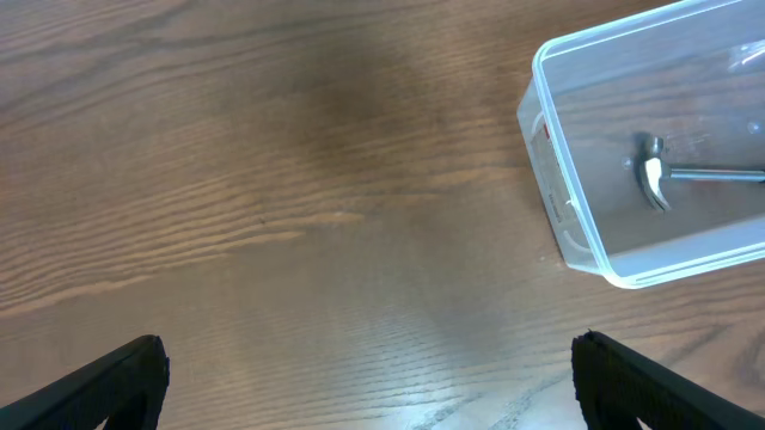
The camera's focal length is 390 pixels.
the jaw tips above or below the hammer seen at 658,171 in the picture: Below
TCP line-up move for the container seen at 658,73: Right 0.265 meters, up 0.032 meters
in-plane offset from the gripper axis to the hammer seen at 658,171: Right 0.255 meters, down 0.048 meters
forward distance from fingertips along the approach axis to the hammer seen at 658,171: 0.268 meters
